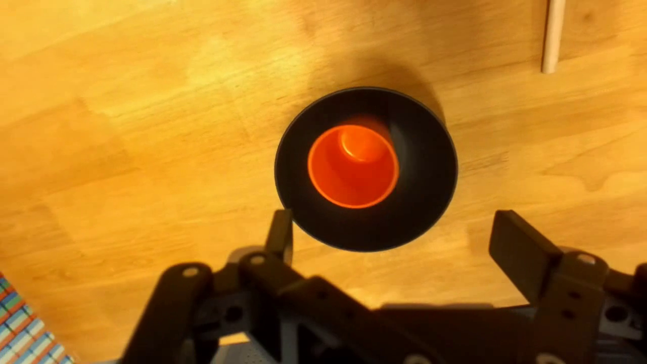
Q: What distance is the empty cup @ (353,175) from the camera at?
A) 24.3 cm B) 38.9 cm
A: B
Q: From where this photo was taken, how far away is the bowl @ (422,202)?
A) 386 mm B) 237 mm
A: A
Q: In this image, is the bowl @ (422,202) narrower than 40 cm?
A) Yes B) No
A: A
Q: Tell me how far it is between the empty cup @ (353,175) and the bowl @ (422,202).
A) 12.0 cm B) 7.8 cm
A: B
